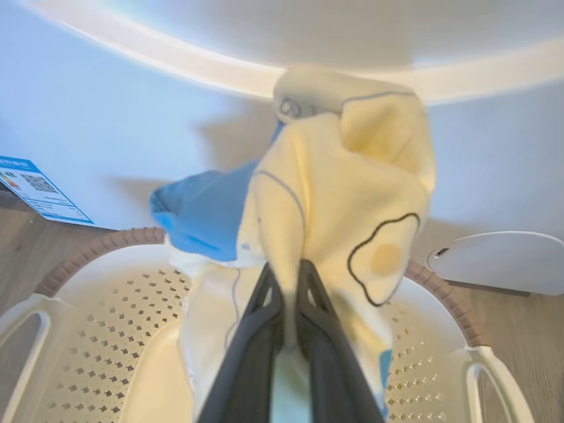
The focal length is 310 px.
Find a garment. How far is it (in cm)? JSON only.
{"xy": [326, 203], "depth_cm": 9.2}
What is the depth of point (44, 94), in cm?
18.8
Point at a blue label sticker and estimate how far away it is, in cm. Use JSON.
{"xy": [18, 173], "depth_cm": 27.4}
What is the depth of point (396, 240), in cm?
9.7
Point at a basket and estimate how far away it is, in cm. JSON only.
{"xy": [100, 404], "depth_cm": 25.4}
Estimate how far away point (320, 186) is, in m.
0.091
